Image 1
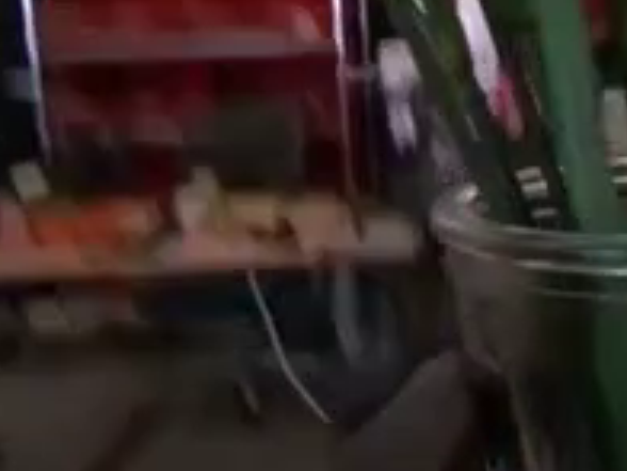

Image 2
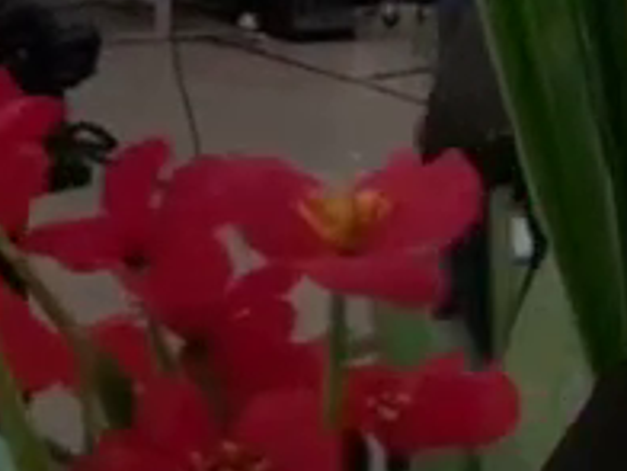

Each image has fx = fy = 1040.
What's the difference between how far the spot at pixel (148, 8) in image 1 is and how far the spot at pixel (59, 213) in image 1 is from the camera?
104 cm
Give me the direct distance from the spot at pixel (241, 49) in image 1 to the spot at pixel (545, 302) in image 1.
397 cm
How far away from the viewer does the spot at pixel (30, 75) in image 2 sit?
96 cm
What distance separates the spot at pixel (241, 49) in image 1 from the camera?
399 cm
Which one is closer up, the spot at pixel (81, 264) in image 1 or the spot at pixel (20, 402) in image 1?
the spot at pixel (81, 264) in image 1
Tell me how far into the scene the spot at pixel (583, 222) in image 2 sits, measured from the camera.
10 cm
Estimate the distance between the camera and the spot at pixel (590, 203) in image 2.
9 cm
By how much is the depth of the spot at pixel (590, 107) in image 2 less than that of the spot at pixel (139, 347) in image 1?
443 cm
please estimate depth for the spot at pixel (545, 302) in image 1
9 cm
